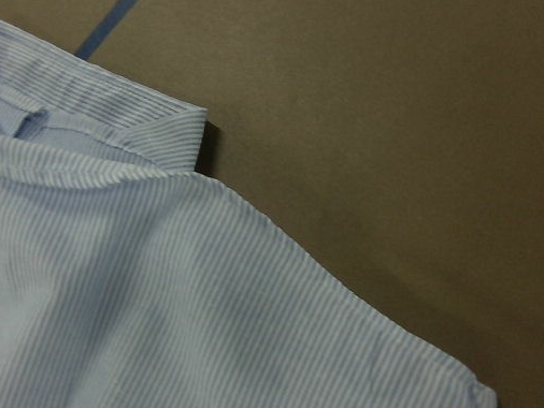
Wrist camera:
1. Find the difference in distance from the camera, the point at (x=205, y=38) versus the point at (x=125, y=376).
4.1 cm
2. What's the as-the-crow-flies distance from the point at (x=125, y=376) to the point at (x=41, y=353)?
3.9 cm
3. Find the depth of the point at (x=256, y=334).
19.8 cm
